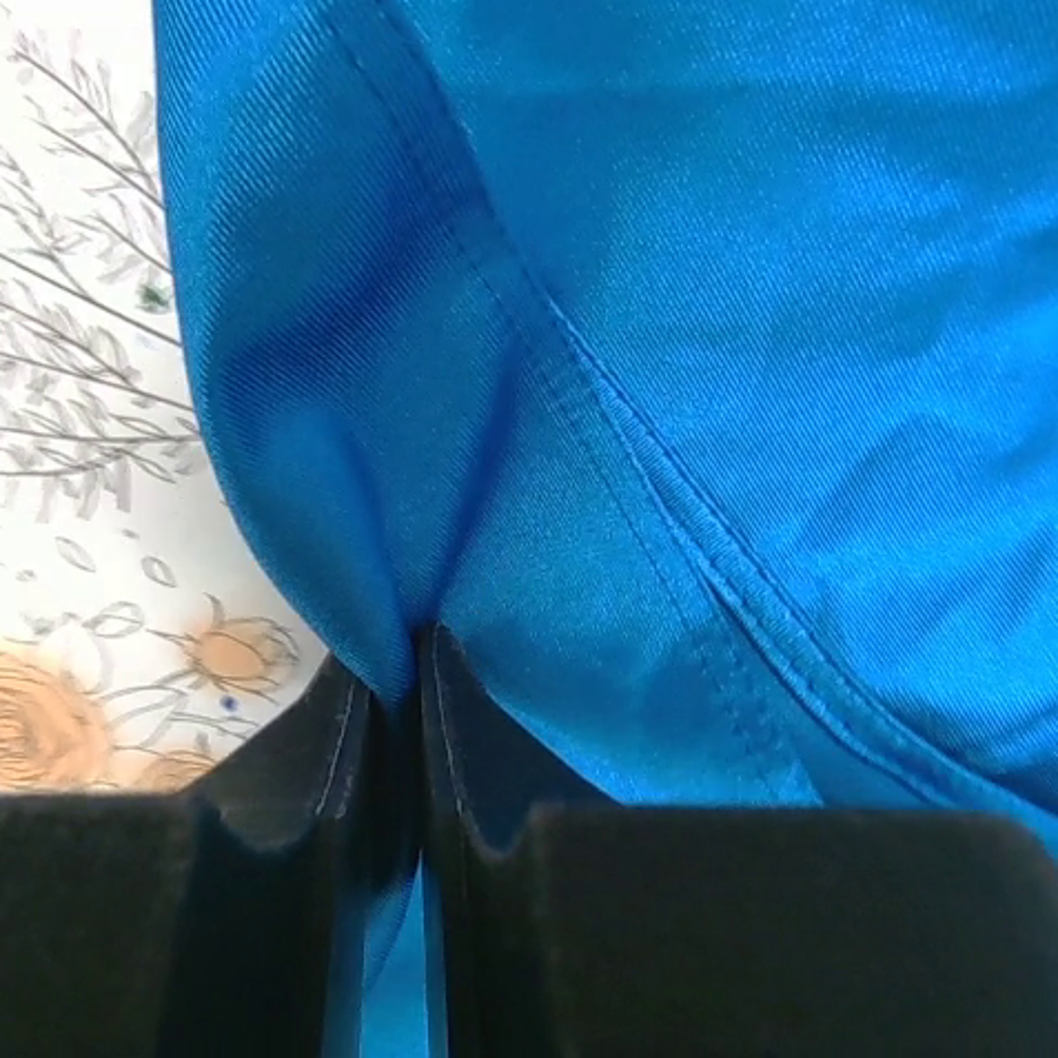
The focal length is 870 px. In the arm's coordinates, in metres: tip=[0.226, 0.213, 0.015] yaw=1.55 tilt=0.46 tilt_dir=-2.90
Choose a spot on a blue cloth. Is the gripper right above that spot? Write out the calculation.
Blue cloth: pixel (655, 342)
Spot straight below the gripper: (400, 640)
Gap right in the picture: about 0.037 m
Gap up in the picture: about 0.054 m
Picture right, in the arm's axes = (cos(yaw), sin(yaw)) = (cos(1.55), sin(1.55)) = (0.021, 1.000)
Picture up, in the arm's axes = (-sin(yaw), cos(yaw)) = (-1.000, 0.021)
Move = gap right * picture right + gap up * picture up = 0.037 * (0.021, 1.000) + 0.054 * (-1.000, 0.021) = (-0.053, 0.038) m
New position = tip + move = (0.226, 0.213) + (-0.053, 0.038) = (0.173, 0.251) m
Length of the move = sqrt((-0.053)^2 + 0.038^2) = 0.065 m
Lined up (within 0.02 m)? 0.065 >= 0.02, so no
